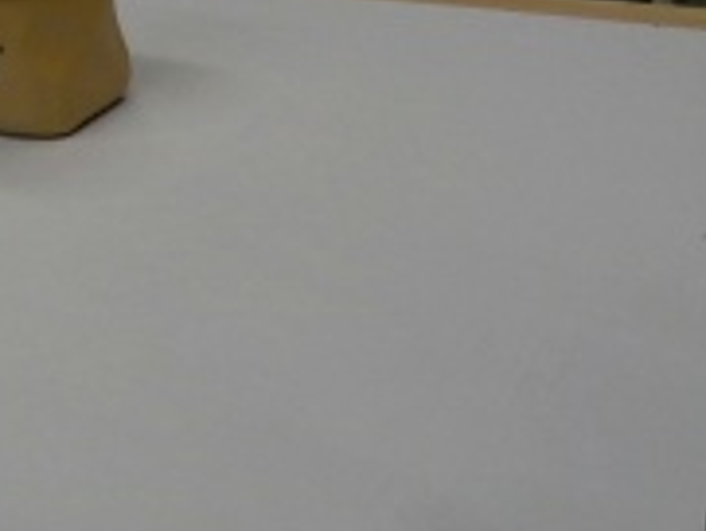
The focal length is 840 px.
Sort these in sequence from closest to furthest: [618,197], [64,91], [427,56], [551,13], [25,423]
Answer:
[25,423], [618,197], [64,91], [427,56], [551,13]

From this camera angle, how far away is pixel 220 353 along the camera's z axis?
223 millimetres

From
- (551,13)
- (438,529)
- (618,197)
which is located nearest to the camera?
(438,529)

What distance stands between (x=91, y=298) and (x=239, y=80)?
166 mm

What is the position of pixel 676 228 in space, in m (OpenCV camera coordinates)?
(0.095, -0.010, 0.275)

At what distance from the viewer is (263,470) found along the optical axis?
0.19 meters

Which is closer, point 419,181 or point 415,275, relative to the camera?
point 415,275

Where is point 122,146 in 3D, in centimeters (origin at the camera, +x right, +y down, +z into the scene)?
(-9.1, -4.7, 32.5)

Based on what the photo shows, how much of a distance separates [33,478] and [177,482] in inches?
1.36

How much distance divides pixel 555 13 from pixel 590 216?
19.1 cm

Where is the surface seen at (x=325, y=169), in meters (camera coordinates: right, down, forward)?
(-0.011, -0.034, 0.308)

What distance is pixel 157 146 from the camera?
0.32 metres

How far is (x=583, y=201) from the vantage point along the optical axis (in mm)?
288

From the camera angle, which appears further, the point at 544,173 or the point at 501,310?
the point at 544,173

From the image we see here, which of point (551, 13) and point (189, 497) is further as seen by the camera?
point (551, 13)

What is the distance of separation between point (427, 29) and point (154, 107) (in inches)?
5.62

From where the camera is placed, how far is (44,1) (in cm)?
30.7

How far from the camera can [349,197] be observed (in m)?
0.29

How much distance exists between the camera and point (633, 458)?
7.69 inches

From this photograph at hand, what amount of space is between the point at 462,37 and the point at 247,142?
0.14 metres

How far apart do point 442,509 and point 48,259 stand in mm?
151

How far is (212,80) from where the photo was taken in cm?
38.0

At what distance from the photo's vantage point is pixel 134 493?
0.596 feet
